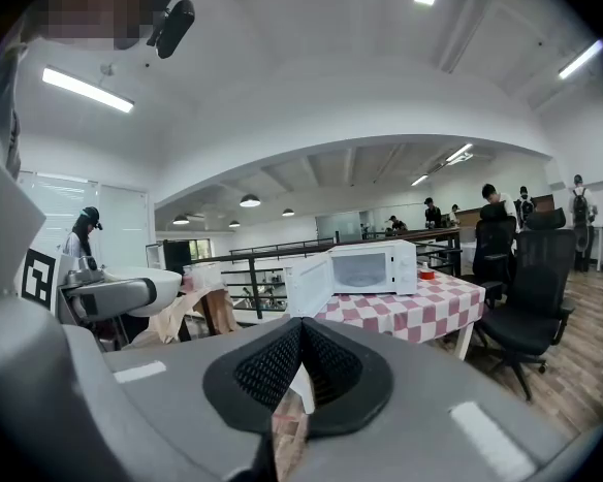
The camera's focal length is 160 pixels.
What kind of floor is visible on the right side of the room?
Wood-look flooring

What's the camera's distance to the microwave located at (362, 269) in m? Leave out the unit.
1.00

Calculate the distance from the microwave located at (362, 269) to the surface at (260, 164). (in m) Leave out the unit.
1.74

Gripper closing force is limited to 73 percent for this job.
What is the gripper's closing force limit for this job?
The gripper's closing force is limited to 73 percent.

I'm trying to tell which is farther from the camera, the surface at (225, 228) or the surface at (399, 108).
surface at (225, 228)

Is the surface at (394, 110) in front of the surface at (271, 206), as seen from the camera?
yep

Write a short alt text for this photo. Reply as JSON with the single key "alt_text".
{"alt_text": "Wide-angle view past a gripper of a bright indoor workspace with an open white microwave on a checkered tablecloth, black office chairs and several people."}

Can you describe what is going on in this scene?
A gripper's dark, textured fingers are in the foreground of a bright room with white walls and a high ceiling. Ahead, a white microwave with its door open sits on a table with a pink and white checkered cloth, near black office chairs and a railing. Several people are around the room, including one with a backpack on the right and one in a black cap on the left.

